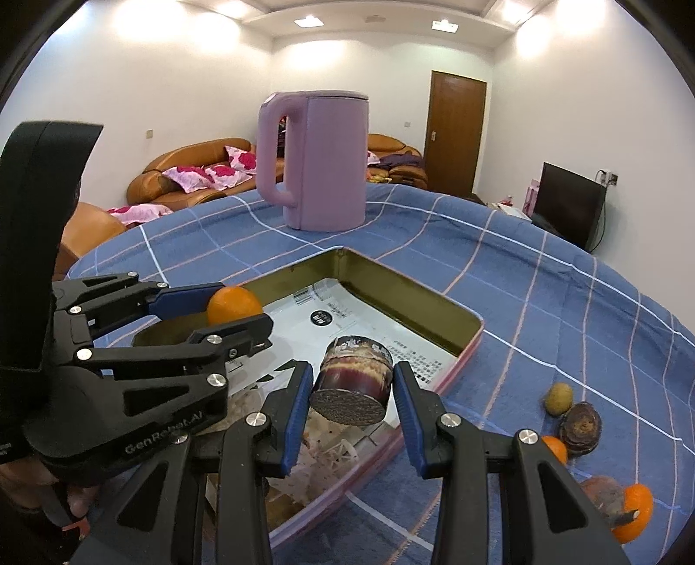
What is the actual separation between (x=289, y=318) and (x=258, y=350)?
0.135ft

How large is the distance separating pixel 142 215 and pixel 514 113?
11.850ft

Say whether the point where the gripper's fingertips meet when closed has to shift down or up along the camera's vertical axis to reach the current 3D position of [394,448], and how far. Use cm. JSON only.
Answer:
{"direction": "down", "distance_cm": 3.4}

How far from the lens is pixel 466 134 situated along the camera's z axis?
3.240 m

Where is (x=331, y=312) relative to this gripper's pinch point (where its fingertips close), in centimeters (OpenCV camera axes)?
(-1.8, -2.5, 10.5)

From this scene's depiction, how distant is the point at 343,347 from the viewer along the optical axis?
11.5 centimetres

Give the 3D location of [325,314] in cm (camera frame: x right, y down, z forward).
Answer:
(-2.1, 1.3, 23.1)

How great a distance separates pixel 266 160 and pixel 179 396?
12.00 inches

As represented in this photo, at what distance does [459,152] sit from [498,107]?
1.034 m

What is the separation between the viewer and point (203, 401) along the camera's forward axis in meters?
0.075

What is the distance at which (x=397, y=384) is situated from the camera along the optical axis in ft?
0.352

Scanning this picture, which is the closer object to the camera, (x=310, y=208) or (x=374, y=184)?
(x=310, y=208)

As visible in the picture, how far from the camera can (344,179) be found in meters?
0.358

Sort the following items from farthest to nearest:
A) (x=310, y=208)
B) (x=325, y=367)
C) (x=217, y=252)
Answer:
(x=310, y=208), (x=217, y=252), (x=325, y=367)

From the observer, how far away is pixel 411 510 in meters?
0.106

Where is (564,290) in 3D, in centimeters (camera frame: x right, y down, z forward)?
(27.3, -1.2, 26.1)

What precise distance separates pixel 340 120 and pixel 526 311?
0.335m

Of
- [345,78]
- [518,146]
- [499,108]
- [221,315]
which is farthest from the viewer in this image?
[345,78]

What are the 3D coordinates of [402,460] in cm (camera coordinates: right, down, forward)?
(3.0, 9.3, 13.2)

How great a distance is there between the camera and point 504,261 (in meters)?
0.310

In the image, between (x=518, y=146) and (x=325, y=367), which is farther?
(x=518, y=146)

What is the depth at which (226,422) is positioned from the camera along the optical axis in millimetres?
141

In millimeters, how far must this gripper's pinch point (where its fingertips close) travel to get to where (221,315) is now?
81

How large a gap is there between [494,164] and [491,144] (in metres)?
0.403

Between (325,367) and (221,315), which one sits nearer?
(325,367)

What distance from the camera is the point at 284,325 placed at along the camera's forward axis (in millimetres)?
215

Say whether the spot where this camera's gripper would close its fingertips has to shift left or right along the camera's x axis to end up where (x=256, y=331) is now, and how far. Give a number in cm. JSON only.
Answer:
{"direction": "left", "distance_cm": 5.3}
